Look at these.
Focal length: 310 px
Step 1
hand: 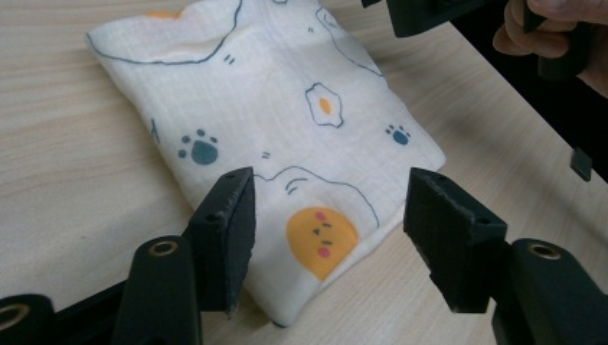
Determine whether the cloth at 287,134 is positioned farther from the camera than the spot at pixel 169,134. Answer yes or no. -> yes
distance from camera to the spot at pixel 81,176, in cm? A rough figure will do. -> about 12cm
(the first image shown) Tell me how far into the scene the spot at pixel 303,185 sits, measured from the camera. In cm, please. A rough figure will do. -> about 14cm
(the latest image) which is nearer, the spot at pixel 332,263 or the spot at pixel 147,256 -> the spot at pixel 147,256
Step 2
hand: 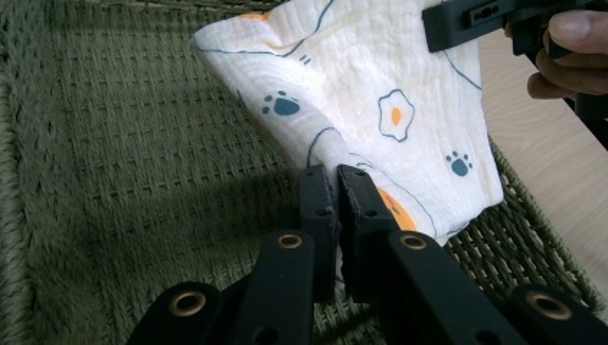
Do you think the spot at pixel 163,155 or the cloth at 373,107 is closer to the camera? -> the cloth at 373,107
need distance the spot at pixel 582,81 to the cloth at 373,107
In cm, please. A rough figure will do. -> about 15cm
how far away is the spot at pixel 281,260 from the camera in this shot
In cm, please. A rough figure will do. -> about 6cm
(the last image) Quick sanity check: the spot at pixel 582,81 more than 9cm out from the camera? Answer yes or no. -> yes
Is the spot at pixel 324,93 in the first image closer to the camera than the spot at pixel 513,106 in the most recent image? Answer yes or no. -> yes
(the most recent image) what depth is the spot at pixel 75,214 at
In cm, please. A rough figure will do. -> about 18cm
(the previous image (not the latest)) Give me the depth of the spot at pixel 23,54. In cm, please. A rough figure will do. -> about 13cm
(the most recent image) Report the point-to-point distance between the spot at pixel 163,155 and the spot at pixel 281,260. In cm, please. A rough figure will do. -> about 21cm
